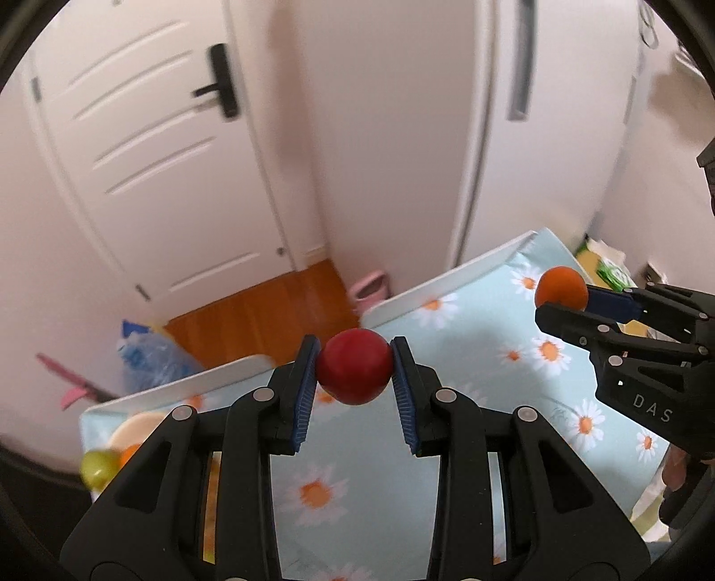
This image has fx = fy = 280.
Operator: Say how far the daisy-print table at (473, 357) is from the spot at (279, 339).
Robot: around 100.4 cm
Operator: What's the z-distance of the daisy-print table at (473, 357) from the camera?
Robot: around 25.6 cm
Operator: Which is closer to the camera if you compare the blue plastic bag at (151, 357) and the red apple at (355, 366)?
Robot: the red apple
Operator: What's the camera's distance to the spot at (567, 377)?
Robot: around 21.9 cm
